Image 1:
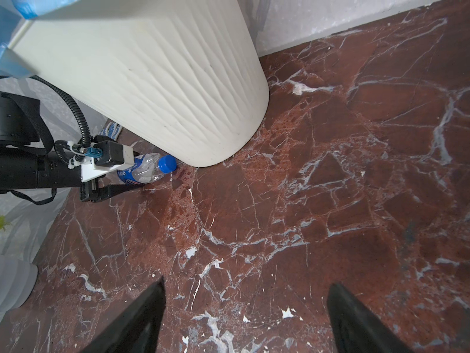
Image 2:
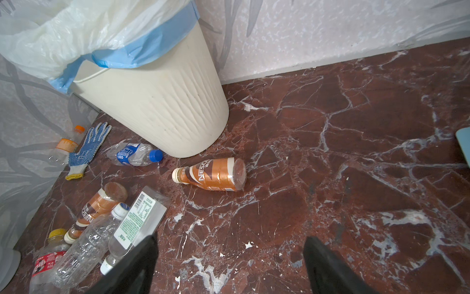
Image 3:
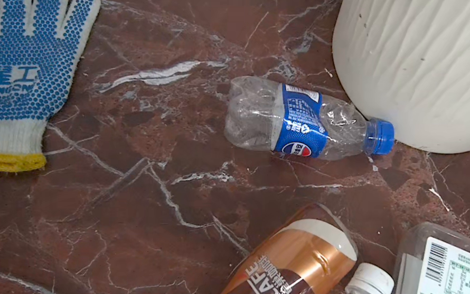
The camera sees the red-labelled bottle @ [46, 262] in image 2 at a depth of 12.7 inches.
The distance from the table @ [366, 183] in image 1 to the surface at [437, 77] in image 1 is 5.6 inches.
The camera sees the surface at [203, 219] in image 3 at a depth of 12.2 inches.
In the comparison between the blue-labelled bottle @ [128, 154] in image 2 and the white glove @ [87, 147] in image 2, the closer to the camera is the blue-labelled bottle.
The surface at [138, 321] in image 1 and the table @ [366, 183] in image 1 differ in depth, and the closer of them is the surface at [138, 321] in image 1.
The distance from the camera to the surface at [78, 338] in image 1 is 13.9 inches.
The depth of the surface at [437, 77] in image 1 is 8.6 inches.
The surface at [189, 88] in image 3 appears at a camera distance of 14.6 inches.
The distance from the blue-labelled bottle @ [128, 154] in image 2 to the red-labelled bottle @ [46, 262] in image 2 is 10.0 inches.
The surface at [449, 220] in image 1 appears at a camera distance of 6.6 inches.
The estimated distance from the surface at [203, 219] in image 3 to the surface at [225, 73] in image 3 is 5.8 inches.
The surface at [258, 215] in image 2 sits 11.8 inches from the camera.
